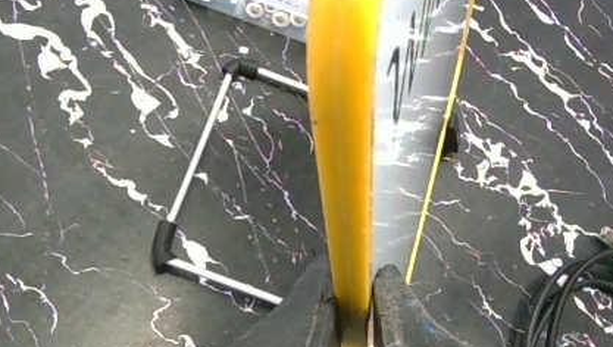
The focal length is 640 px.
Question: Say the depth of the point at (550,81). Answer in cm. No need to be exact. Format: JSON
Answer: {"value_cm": 51}

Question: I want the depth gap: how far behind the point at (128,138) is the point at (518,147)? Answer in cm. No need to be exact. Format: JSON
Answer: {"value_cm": 7}

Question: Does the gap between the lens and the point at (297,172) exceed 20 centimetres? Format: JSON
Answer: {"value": true}

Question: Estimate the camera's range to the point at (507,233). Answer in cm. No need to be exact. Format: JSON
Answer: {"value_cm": 44}

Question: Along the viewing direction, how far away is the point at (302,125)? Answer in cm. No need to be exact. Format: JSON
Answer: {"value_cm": 44}

